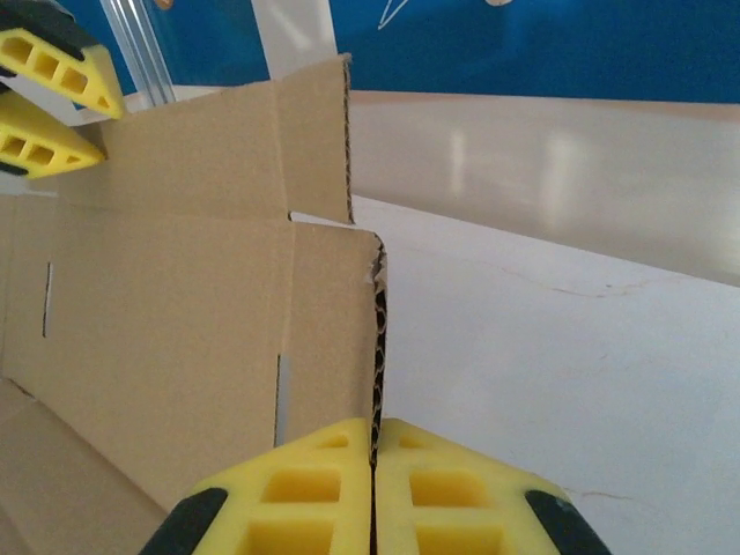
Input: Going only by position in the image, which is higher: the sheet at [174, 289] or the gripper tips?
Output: The sheet at [174, 289].
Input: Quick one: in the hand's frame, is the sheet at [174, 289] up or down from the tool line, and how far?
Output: 30 mm down.
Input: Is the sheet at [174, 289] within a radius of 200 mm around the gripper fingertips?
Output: Yes.
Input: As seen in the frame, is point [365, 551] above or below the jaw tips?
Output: Below.
